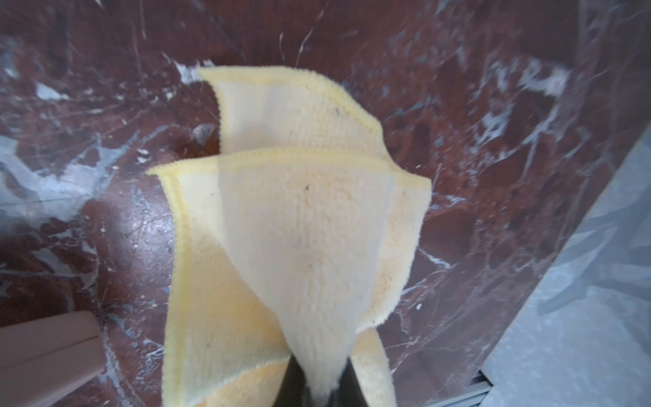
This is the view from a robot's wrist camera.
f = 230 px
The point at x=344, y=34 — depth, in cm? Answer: 10.9 centimetres.
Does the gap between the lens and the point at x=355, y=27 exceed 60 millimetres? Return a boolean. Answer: True
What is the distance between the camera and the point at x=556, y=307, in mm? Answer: 333 millimetres.
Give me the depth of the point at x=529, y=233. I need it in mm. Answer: 241 millimetres.
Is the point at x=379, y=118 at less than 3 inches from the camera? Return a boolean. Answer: False
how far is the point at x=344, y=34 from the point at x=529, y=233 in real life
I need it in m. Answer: 0.269 metres.
